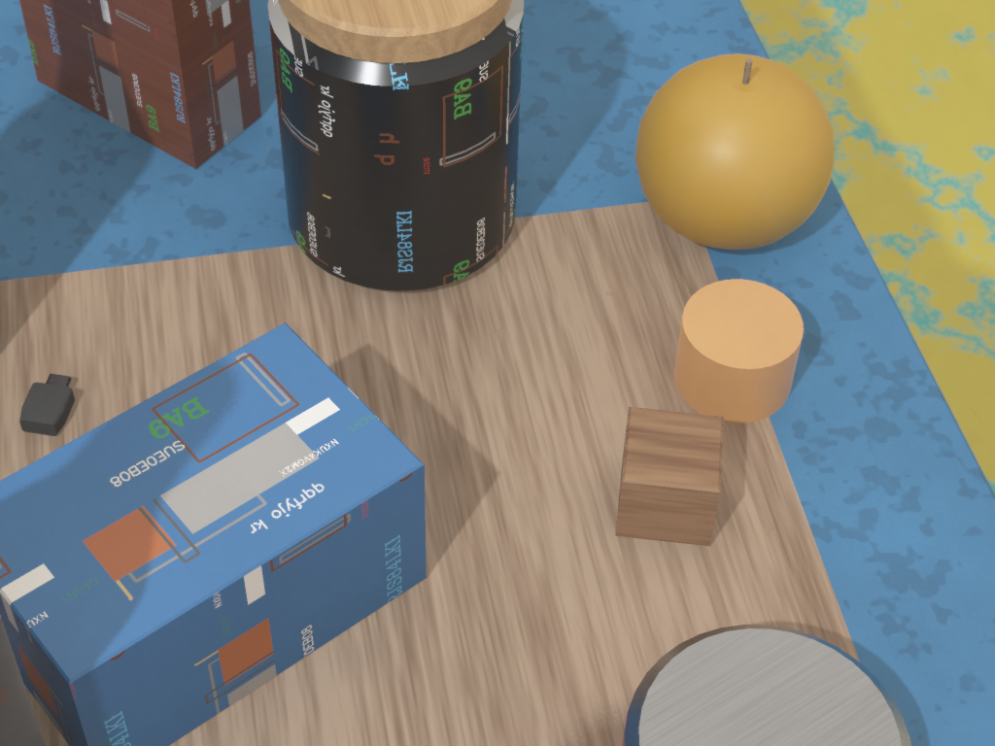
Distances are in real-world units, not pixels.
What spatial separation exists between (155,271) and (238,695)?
0.193 meters

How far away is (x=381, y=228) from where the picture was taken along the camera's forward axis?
25.96 inches

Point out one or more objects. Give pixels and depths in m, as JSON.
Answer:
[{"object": "cube", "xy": [669, 476], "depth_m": 0.597}, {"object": "cylinder", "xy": [737, 350], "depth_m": 0.636}]

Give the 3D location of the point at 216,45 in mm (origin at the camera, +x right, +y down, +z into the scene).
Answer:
(-109, -127, 704)

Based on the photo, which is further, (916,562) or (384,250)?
(384,250)

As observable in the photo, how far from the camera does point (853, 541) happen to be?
0.621m

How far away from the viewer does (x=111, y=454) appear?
1.833ft

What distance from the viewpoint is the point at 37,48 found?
0.749m

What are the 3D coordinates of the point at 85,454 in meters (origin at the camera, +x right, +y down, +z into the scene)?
(-0.127, 0.025, 0.558)

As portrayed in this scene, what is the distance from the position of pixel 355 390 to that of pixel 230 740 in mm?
146

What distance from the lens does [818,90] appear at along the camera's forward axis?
1.795 metres

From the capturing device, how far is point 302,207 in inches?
26.58

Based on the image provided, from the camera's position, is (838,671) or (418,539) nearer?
(838,671)

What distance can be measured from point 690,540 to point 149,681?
0.624ft

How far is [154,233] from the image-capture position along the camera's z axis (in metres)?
0.710

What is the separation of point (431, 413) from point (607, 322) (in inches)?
3.13

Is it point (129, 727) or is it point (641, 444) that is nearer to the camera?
point (129, 727)

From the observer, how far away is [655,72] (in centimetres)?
77.9
